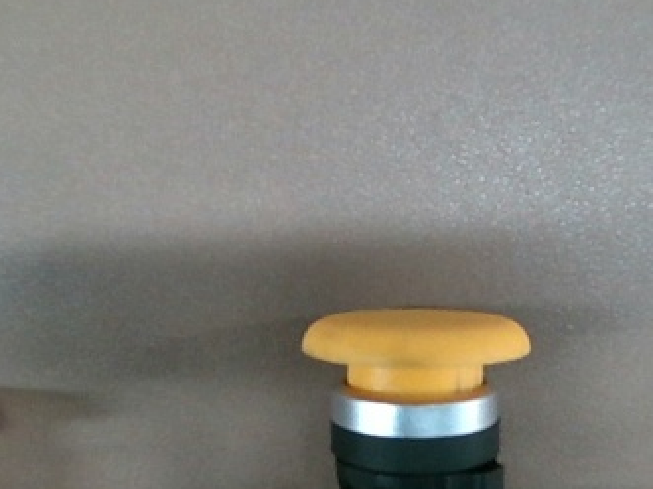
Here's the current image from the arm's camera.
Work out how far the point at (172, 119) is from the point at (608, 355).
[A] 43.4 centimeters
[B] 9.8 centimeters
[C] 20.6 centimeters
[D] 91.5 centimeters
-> [B]
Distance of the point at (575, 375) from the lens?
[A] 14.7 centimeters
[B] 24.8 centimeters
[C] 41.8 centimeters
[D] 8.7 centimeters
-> [A]
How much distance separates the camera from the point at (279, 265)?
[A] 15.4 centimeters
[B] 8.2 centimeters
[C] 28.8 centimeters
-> [A]
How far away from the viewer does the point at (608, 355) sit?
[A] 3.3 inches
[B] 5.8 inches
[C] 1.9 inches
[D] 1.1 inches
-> [B]
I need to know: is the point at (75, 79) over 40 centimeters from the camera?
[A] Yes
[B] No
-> [B]
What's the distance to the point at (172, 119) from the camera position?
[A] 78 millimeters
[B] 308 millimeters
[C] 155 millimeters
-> [C]
